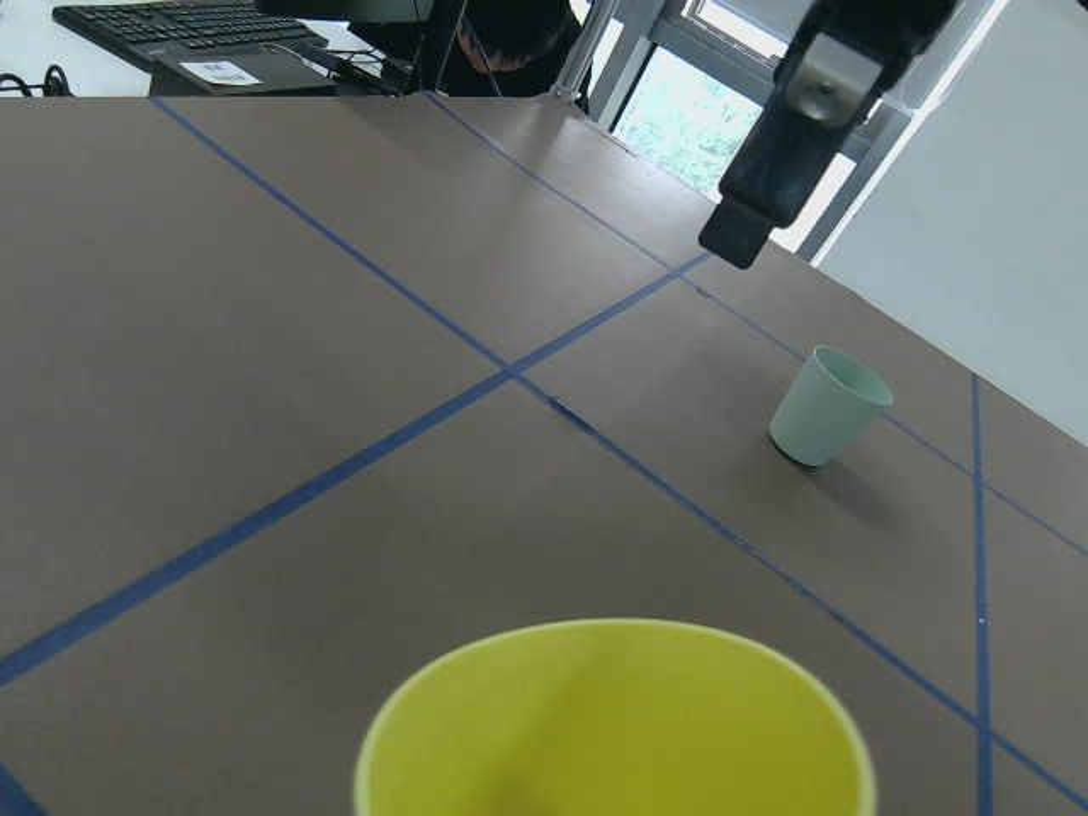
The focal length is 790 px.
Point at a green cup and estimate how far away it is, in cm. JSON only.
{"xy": [837, 395], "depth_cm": 63.5}
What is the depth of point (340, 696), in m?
0.329
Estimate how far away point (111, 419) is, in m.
0.385
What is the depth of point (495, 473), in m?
0.487
